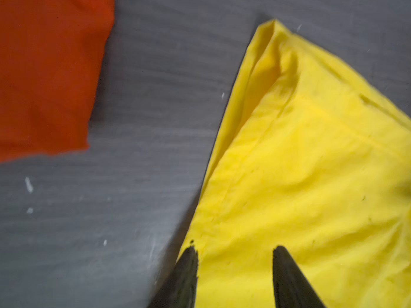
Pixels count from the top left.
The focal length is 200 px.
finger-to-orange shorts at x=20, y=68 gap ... 5.5 in
